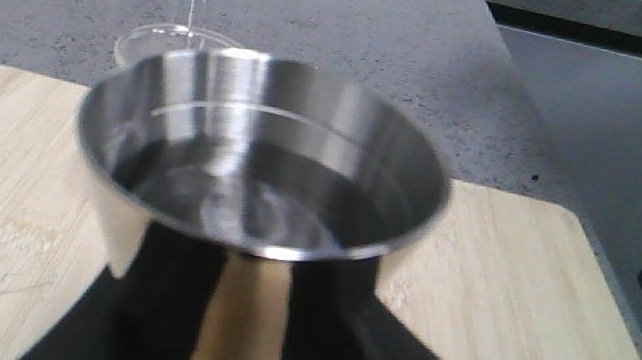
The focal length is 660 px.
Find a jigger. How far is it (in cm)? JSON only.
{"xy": [250, 171], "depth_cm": 10.6}
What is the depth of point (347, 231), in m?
0.098
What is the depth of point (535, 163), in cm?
36.1
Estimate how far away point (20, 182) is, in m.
0.247
